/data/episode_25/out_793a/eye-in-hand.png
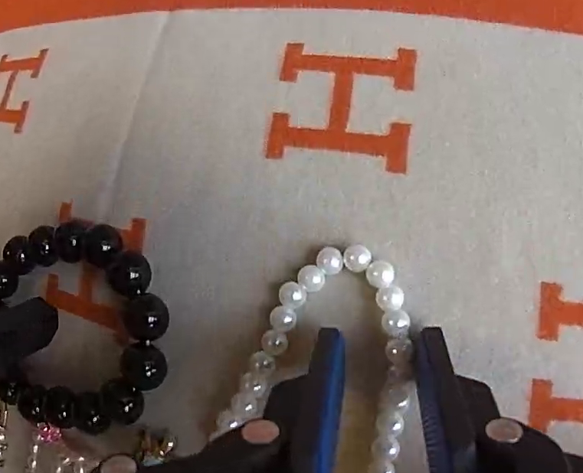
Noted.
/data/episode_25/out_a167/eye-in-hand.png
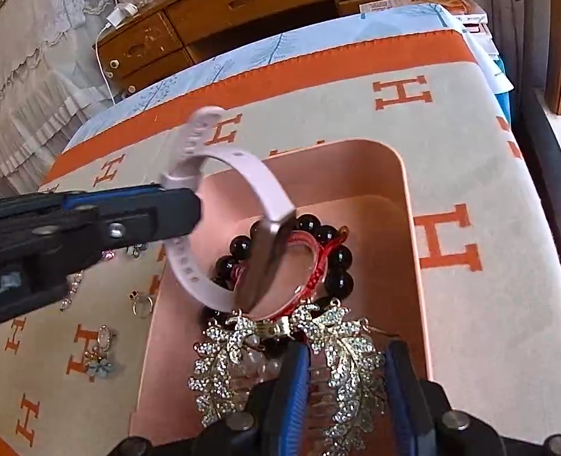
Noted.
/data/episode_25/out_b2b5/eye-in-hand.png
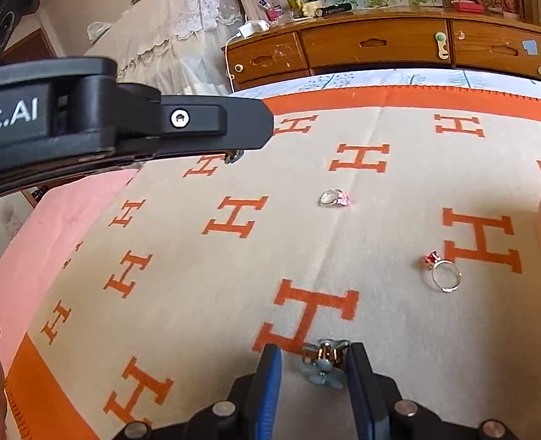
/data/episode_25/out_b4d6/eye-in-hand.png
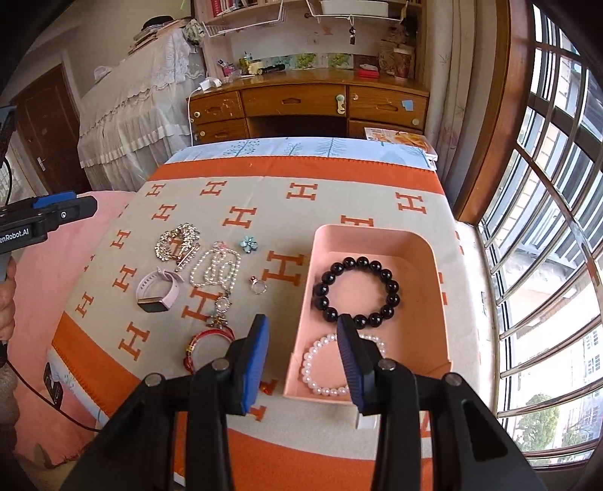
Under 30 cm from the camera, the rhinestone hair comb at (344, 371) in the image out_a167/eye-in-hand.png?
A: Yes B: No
A: Yes
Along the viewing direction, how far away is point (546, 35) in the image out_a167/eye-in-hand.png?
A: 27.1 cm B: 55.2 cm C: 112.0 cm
B: 55.2 cm
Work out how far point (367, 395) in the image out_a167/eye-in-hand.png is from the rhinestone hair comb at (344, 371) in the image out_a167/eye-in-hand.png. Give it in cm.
1.2 cm.
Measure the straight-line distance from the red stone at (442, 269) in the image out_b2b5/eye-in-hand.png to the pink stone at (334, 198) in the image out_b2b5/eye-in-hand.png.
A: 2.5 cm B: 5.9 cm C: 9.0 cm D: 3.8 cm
C: 9.0 cm
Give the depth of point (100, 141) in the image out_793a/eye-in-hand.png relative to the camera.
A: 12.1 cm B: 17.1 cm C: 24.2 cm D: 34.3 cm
B: 17.1 cm
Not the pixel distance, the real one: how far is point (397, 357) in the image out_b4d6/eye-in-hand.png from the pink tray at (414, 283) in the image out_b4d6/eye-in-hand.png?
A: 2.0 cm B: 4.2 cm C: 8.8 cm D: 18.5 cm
C: 8.8 cm
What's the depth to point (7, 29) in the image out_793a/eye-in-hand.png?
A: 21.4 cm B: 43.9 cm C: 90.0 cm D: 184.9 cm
A: 21.4 cm
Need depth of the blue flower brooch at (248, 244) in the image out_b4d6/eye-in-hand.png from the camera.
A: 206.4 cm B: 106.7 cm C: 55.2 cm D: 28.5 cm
D: 28.5 cm
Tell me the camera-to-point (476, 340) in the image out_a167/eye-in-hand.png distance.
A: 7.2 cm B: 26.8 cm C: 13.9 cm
C: 13.9 cm
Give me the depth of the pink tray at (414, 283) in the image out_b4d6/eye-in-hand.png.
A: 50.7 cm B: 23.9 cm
B: 23.9 cm
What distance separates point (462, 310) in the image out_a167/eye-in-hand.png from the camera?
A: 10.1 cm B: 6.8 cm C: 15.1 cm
C: 15.1 cm
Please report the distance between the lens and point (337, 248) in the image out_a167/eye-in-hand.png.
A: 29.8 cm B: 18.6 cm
B: 18.6 cm
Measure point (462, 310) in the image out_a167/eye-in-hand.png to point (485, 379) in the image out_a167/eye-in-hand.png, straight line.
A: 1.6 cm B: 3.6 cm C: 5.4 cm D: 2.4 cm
B: 3.6 cm
